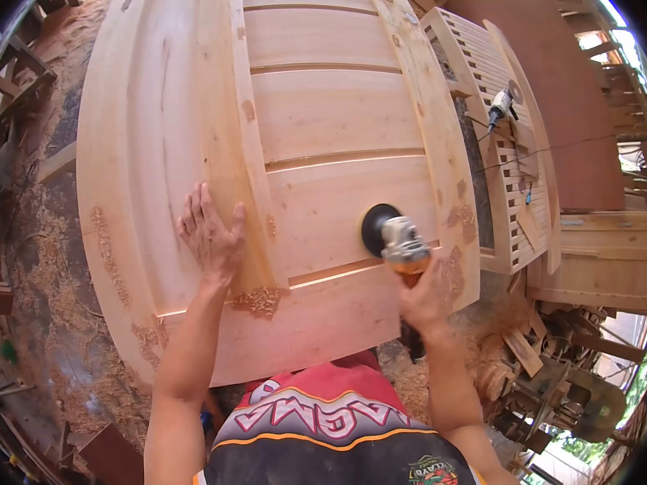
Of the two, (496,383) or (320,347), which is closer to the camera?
(320,347)

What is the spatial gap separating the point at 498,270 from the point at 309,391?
1.61 m

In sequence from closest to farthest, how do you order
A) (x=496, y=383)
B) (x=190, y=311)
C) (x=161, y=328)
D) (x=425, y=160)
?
(x=190, y=311) → (x=161, y=328) → (x=425, y=160) → (x=496, y=383)

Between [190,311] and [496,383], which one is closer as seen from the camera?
[190,311]

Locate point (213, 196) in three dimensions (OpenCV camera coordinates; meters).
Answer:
(-0.189, -0.081, 0.397)

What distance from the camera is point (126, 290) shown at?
360 mm

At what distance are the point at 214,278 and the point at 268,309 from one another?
12.3 cm

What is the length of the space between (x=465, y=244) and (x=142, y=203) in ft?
2.35

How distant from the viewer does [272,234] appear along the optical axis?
0.43m

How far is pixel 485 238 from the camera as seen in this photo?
1912mm

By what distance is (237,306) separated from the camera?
424 millimetres

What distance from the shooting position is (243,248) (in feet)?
1.33

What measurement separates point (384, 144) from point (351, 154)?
8.3cm

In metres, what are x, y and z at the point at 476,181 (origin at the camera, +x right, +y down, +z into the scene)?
(1.299, -0.520, 1.772)

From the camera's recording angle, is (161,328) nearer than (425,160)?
Yes

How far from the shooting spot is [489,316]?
185.8 cm

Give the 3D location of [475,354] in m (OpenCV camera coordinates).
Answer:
(1.371, 0.992, 1.750)

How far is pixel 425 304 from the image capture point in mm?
364

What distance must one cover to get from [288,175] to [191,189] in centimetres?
17.7

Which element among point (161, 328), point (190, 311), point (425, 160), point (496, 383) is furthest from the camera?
point (496, 383)

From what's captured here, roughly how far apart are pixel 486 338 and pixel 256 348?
2.31 metres

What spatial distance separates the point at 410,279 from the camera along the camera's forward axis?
0.40m

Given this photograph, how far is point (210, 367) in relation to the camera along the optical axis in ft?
1.07
